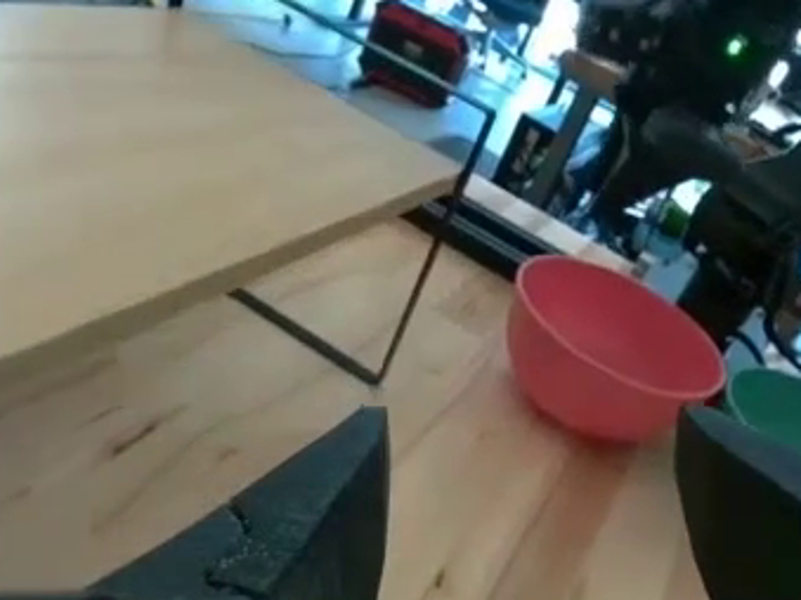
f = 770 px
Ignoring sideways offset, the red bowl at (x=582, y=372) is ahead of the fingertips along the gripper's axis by 33.2 cm.
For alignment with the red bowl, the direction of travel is right.
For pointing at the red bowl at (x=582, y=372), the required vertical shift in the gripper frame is down.
